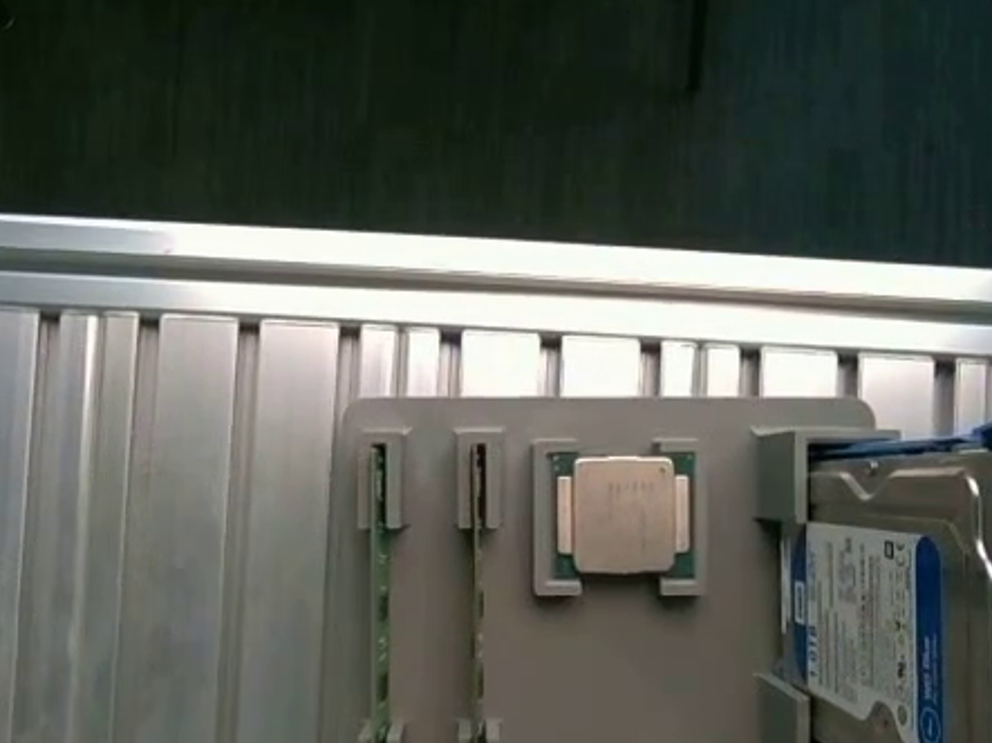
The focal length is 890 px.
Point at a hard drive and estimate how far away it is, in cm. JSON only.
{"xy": [955, 679], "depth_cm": 21.8}
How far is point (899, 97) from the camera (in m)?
1.255
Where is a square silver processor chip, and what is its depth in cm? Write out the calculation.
Location: (625, 497)
Opposite edges: (619, 457), (619, 574)
Span in pixels = 574 − 457 = 117 px
True span ≈ 4.3 cm
Distance = focal length × true span / span in pixels = 890 × 4.3 / 117 = 32.7 cm
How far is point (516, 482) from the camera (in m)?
0.340
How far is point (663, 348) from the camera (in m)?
0.353
